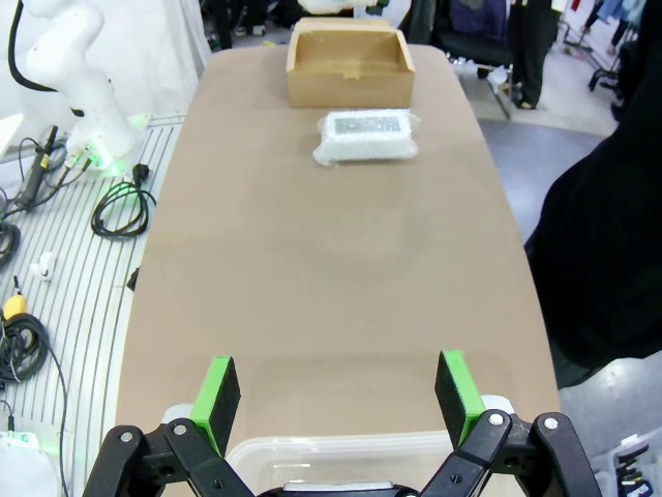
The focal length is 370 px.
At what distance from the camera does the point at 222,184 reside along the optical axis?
23.99 inches

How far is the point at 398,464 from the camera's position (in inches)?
15.60

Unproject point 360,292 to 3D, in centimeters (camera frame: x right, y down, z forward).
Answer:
(4.0, 4.8, 50.9)

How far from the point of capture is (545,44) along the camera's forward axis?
71.69 inches

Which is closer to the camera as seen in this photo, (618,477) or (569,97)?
(618,477)

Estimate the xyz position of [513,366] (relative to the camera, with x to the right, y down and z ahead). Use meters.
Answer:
(0.245, 0.146, 0.451)

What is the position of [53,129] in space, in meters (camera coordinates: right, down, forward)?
(-0.764, -0.350, 0.791)

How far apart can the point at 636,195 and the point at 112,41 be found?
2.10 metres

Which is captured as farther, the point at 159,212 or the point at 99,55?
the point at 99,55

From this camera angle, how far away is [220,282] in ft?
1.70

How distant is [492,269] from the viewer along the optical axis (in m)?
0.53

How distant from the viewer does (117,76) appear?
1.62 meters

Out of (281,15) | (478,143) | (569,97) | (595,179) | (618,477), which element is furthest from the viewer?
(281,15)

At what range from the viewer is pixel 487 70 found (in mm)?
2297

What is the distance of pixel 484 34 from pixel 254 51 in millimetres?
1867

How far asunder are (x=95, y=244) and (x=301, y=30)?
65.1cm

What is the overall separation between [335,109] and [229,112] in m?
0.22

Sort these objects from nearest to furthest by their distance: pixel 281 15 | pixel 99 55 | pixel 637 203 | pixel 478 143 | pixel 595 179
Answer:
1. pixel 637 203
2. pixel 595 179
3. pixel 478 143
4. pixel 99 55
5. pixel 281 15

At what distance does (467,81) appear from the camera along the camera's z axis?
230.3 centimetres

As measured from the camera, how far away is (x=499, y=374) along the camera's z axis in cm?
44.7

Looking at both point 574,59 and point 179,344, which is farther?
point 574,59

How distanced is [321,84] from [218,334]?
19.30 inches

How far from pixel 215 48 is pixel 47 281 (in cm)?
236.1
